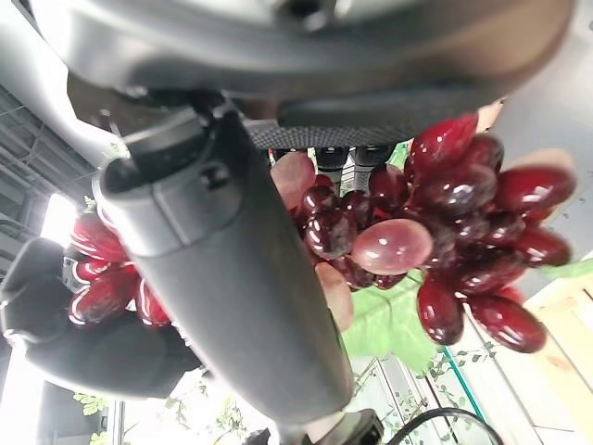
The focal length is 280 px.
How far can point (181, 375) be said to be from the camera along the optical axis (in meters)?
0.16

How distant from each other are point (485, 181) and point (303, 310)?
79mm

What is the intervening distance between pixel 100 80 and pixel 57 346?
0.458ft

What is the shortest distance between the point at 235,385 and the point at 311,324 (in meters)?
0.03

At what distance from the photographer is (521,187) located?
101 mm

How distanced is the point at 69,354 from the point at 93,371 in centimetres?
1.3

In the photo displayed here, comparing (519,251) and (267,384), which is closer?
(267,384)

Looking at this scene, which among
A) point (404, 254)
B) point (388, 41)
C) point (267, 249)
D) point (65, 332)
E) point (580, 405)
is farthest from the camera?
point (580, 405)

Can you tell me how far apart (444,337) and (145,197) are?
0.405 ft

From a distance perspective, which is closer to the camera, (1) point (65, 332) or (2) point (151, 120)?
(2) point (151, 120)

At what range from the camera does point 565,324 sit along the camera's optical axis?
1.757 feet

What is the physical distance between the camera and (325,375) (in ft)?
0.27

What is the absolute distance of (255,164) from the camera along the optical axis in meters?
0.06

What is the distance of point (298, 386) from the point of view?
0.08 meters

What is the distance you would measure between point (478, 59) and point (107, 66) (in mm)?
59

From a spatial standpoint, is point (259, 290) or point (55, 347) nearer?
point (259, 290)

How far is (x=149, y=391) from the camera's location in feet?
0.49

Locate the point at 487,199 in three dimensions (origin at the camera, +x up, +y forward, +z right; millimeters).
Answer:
(11, 101, 69)

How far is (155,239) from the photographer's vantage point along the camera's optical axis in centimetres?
5.4

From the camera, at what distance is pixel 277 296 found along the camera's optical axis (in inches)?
2.50

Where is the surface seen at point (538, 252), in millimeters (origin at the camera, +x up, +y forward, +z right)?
(-9, 108, 94)

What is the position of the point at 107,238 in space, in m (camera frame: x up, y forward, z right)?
(-0.003, 0.118, -0.079)

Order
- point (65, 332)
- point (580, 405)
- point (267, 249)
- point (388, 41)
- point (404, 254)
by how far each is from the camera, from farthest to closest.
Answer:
point (580, 405) > point (65, 332) > point (404, 254) > point (267, 249) > point (388, 41)
